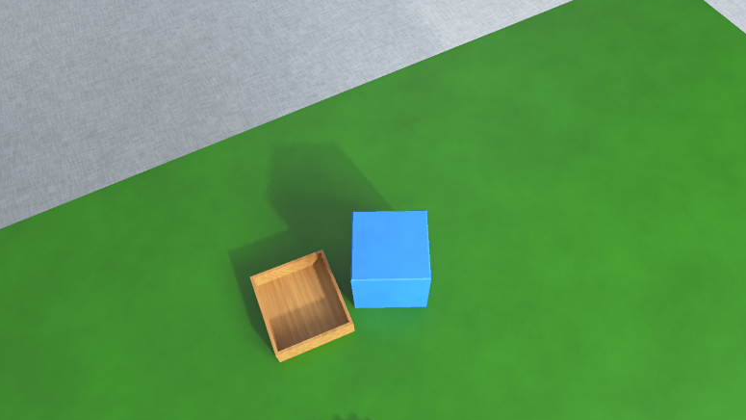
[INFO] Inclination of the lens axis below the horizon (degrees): 60 degrees
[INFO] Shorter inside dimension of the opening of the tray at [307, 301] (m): 0.06 m
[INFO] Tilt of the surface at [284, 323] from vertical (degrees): 90 degrees
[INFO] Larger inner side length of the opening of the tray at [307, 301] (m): 0.06 m
